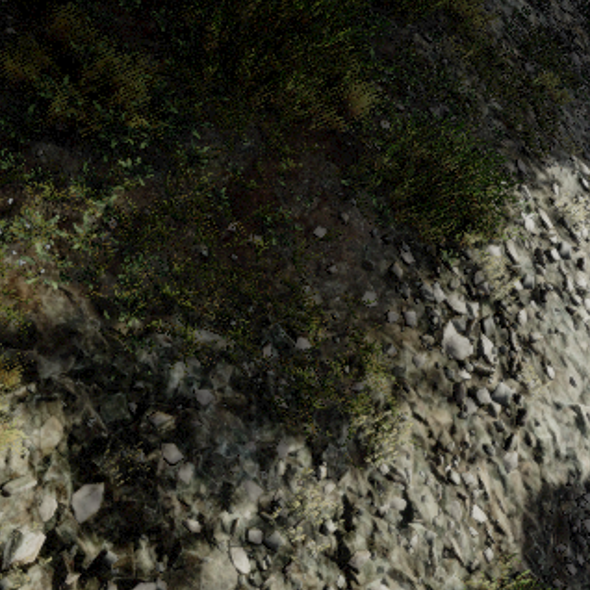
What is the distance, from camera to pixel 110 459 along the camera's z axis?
11.5ft

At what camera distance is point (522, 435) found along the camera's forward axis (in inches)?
211

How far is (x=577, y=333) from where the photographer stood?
6.38 meters

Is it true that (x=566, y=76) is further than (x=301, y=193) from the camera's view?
Yes

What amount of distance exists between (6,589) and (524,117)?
7.54 metres

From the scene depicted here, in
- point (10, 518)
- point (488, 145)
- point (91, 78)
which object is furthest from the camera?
point (488, 145)

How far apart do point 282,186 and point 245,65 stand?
111cm

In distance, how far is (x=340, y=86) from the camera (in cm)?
540

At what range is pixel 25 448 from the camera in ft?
10.1

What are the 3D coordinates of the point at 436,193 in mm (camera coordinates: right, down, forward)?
(1240, -936, 5480)

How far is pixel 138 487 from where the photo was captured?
3.52 m

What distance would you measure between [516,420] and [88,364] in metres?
3.60

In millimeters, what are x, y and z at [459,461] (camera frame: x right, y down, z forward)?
(1207, 1231, 4848)

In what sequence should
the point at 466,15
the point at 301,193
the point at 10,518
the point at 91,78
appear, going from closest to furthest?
the point at 10,518 < the point at 91,78 < the point at 301,193 < the point at 466,15

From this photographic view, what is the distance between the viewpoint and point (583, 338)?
6.39 meters

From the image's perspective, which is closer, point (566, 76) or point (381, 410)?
point (381, 410)

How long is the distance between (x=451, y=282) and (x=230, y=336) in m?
2.23

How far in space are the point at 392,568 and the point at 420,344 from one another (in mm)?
1674

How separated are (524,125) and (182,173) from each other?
16.5ft

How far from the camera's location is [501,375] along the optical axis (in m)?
5.45

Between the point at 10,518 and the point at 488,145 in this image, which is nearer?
the point at 10,518

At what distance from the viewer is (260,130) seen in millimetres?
4941

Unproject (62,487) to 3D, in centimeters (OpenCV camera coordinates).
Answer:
(-131, 106, 328)
